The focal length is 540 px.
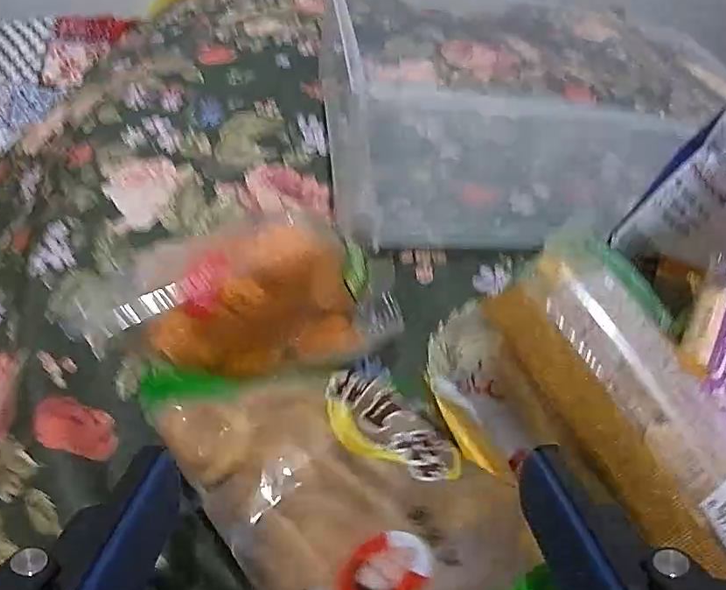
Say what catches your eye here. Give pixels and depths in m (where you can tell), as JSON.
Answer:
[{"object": "orange snack bag", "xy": [255, 297], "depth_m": 0.151}, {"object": "long cracker pack", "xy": [640, 392], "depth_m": 0.105}, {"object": "clear plastic bin", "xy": [490, 166]}]

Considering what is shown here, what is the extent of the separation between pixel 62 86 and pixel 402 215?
2.453 feet

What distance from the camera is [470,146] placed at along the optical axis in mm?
180

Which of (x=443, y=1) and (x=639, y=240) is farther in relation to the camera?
(x=443, y=1)

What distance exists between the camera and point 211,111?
0.278 m

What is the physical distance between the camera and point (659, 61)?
0.307 meters

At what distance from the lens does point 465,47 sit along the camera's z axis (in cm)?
30.4

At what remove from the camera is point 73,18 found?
694mm

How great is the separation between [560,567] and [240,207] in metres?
0.194

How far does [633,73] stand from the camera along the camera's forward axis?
0.318 meters

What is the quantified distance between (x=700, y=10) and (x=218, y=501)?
203.7cm

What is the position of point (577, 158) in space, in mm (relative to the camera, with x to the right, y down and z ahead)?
(81, -52, 187)

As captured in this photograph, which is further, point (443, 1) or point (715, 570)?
point (443, 1)

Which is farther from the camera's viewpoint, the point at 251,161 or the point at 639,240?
the point at 251,161

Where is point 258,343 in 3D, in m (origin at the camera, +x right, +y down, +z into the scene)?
(-0.030, 0.014, 0.154)

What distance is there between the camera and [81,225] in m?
0.206

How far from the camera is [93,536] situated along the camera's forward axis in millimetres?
73

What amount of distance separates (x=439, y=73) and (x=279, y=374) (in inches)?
9.54
